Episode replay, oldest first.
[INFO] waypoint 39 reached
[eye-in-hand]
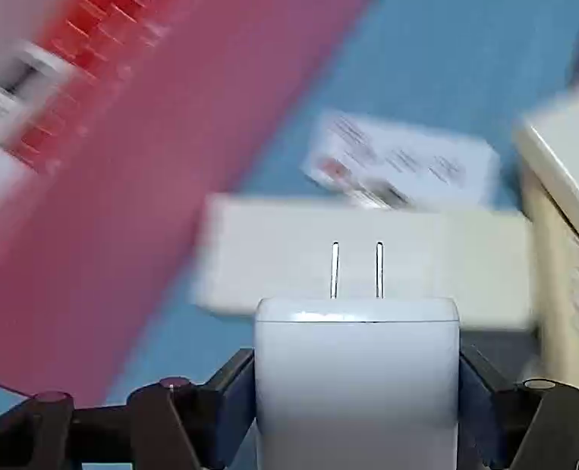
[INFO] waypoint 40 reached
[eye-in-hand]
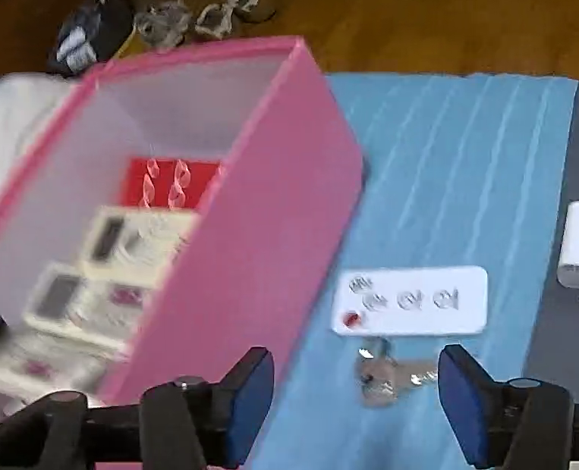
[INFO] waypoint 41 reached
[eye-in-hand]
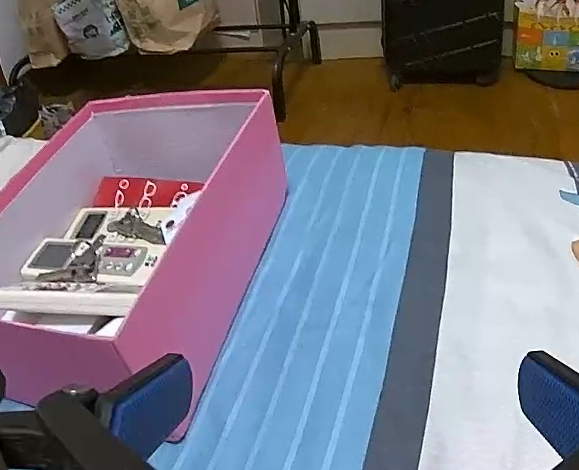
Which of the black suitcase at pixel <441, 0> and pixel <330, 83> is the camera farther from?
pixel <330, 83>

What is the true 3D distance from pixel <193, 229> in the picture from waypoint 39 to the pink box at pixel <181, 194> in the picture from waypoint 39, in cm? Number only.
2.3

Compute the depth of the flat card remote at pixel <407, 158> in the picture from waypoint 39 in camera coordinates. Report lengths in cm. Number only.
25.3

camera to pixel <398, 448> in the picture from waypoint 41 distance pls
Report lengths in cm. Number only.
30.6

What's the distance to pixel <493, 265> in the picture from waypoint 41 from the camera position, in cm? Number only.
40.8

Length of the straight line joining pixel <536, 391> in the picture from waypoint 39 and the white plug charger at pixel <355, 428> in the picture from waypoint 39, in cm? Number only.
4.3

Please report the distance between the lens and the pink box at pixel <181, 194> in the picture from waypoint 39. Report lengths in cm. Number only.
23.1

